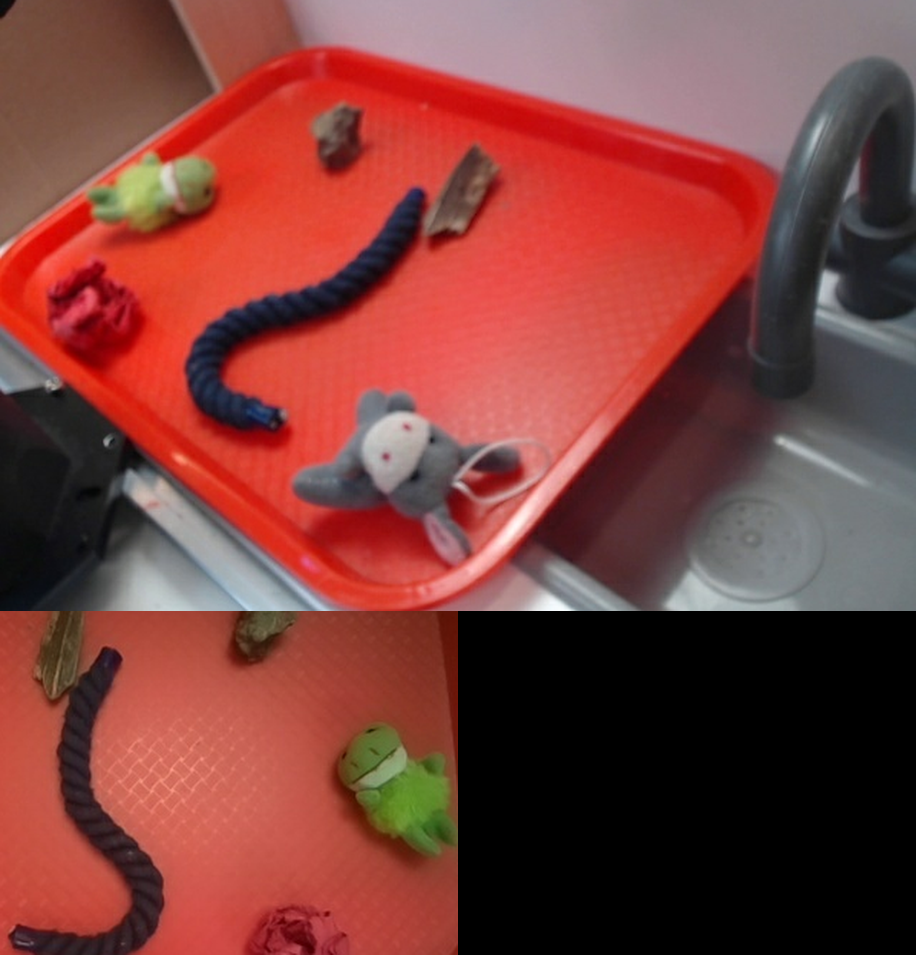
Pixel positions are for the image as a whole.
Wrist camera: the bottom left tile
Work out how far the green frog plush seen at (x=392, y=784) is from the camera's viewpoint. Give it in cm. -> 26.9 centimetres
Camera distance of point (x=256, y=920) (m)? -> 0.270 metres
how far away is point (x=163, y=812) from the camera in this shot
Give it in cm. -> 27.4 centimetres
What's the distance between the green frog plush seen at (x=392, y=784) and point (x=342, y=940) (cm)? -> 8.3 centimetres
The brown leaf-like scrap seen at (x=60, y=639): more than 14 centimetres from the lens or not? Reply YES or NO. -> YES
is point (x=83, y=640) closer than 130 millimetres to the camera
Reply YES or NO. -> NO
